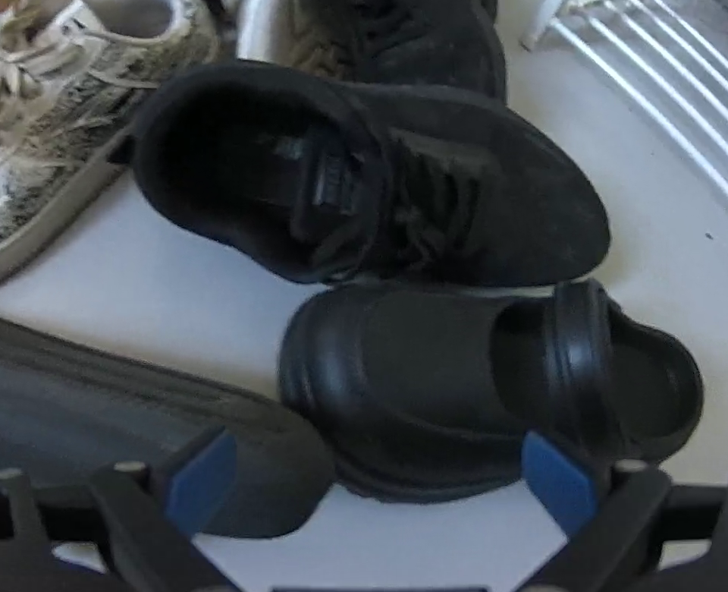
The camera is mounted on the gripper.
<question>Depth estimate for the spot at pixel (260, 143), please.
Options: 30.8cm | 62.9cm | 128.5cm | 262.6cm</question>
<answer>30.8cm</answer>
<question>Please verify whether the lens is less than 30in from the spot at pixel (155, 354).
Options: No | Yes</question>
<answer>Yes</answer>
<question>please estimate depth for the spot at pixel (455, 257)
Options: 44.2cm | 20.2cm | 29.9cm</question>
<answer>29.9cm</answer>
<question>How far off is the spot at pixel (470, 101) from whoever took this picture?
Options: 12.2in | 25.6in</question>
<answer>12.2in</answer>
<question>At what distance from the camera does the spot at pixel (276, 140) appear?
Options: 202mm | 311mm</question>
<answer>311mm</answer>
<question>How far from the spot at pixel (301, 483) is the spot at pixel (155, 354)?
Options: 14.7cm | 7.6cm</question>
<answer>14.7cm</answer>
